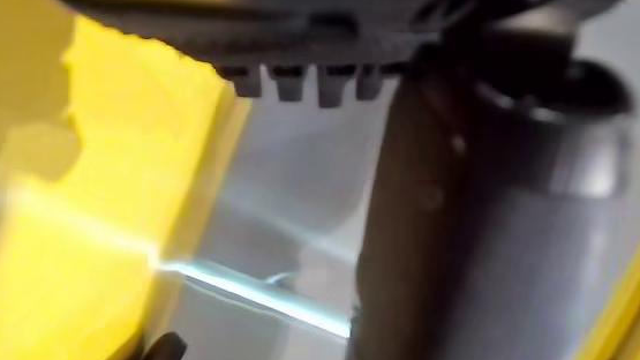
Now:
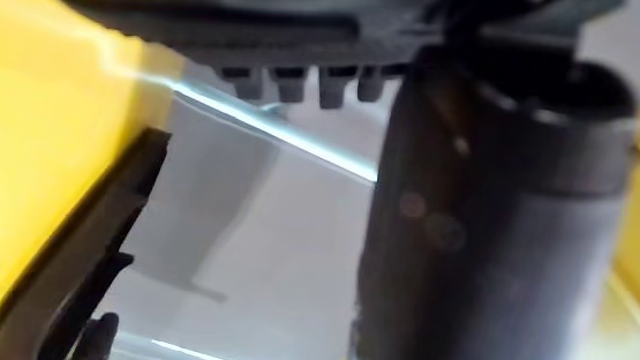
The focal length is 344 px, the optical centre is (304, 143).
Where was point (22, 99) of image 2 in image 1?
[92, 348]
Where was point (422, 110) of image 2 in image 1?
on the gripper
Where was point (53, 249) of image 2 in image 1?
out of view
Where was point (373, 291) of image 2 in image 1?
on the gripper
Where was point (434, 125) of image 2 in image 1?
on the gripper
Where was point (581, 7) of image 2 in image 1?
on the gripper
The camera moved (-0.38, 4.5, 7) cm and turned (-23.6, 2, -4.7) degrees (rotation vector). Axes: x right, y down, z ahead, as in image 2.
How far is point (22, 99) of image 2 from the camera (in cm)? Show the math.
In image 1: (92, 348)
Lens distortion: small
With the camera's turn undone = (92, 348) rotated by (23.6, -2, 4.7) degrees = (95, 173)
Shift in y = 173 - 99 = 74 px
Pixels from centre = 173 - 143 = 30 px
Depth = (focal length * move down - pixels from centre * move ahead) / shift = (344 * 4.5 - 30 * 7) / 74 = (1548 - 210) / 74 = 1338 / 74 = 18.1 cm
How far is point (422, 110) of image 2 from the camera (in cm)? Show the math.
In image 1: it moves with the camera, so can't triangulate
Depth ~ 5.5 cm
